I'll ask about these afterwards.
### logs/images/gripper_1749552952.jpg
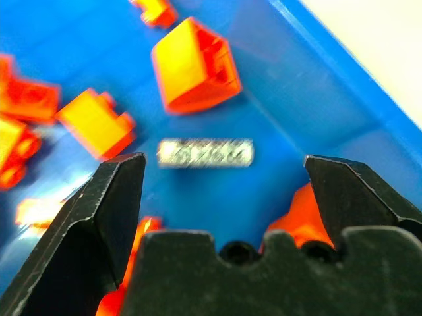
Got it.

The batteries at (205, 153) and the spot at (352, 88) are 7 centimetres apart.
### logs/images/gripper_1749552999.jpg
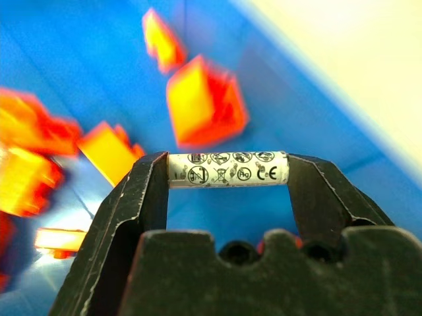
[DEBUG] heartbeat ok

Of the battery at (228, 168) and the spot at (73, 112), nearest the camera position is the battery at (228, 168).
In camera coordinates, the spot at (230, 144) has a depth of 16 centimetres.
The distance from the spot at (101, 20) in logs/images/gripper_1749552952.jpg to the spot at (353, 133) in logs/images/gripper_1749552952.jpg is 15 centimetres.
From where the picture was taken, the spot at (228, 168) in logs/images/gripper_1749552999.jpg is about 10 centimetres away.
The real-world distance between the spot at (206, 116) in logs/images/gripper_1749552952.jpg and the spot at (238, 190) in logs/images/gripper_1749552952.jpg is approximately 4 centimetres.
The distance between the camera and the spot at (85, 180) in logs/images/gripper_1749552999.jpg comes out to 15 centimetres.
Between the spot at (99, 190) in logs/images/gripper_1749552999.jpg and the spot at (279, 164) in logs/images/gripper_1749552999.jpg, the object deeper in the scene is the spot at (99, 190) in logs/images/gripper_1749552999.jpg.
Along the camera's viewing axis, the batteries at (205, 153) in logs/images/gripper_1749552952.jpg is 13 centimetres out.
